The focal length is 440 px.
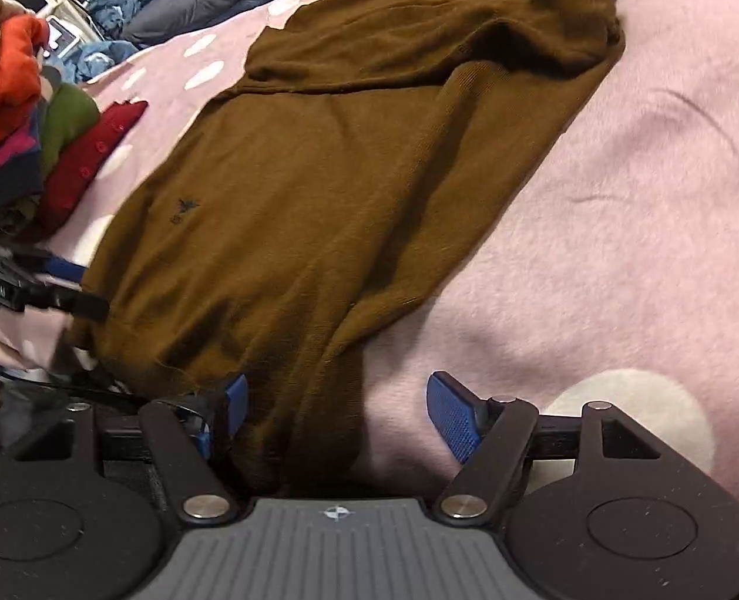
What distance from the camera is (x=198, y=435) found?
0.083 metres

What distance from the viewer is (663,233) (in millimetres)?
131

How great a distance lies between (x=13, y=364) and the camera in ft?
1.632

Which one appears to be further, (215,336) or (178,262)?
(178,262)

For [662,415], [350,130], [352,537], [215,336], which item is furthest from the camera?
[350,130]

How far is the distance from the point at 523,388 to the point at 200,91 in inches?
22.01

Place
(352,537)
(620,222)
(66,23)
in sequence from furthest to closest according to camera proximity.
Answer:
1. (66,23)
2. (620,222)
3. (352,537)

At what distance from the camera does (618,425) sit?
80 millimetres

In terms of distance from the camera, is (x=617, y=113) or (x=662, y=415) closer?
(x=662, y=415)

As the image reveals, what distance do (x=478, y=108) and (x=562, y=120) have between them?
52 mm

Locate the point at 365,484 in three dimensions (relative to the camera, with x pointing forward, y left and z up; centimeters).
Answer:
(17.3, 0.1, -7.8)

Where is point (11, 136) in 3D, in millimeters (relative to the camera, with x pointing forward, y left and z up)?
(340, 397, 178)

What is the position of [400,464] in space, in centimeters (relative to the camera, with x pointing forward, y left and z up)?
(16.1, -1.2, -6.4)

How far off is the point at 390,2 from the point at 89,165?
434 mm

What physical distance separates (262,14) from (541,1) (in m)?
0.581

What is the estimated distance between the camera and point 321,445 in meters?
0.171

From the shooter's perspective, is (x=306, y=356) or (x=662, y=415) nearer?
(x=662, y=415)

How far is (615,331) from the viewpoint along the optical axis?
128 millimetres

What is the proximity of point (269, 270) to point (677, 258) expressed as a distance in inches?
7.74

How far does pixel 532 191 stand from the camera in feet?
0.570

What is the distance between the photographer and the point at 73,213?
480 millimetres

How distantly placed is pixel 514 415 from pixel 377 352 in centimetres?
9.2

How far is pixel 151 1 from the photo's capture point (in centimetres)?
160.2
